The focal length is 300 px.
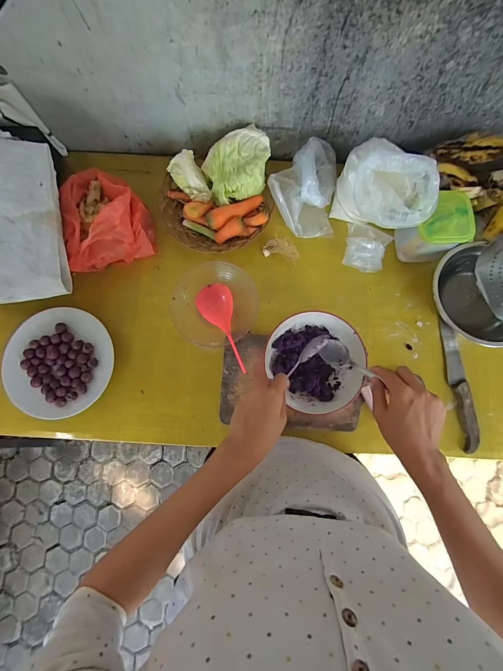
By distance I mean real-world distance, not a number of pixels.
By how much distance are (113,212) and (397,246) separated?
54.1 centimetres

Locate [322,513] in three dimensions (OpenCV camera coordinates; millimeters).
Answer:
(80, 200, 336)

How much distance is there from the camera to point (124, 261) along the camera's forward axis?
603 millimetres

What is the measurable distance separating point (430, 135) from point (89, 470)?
1.563 m

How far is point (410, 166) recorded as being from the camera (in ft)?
1.525

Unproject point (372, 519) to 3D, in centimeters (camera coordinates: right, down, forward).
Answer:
(14.0, 21.2, 34.5)

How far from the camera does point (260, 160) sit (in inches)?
21.63

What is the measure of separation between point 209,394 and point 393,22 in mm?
626

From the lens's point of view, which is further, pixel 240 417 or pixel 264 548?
pixel 240 417

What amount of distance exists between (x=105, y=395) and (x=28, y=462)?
1.045m

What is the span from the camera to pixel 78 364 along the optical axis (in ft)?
1.826

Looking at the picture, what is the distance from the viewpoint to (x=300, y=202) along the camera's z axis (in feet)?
1.941

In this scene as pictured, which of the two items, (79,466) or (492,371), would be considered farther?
(79,466)

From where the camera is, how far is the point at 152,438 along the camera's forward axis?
1.830ft

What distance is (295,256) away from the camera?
1.941ft

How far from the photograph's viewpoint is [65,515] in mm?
1239

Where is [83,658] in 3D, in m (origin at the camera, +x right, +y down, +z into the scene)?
(-0.122, 0.233, 0.216)

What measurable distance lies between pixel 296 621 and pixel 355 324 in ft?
1.582

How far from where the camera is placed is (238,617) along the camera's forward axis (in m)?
0.192

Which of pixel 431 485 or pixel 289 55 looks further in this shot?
pixel 289 55

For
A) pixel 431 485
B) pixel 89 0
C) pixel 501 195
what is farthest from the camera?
pixel 501 195

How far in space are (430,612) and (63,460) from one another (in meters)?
1.440

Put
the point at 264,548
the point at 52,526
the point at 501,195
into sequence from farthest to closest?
1. the point at 52,526
2. the point at 501,195
3. the point at 264,548
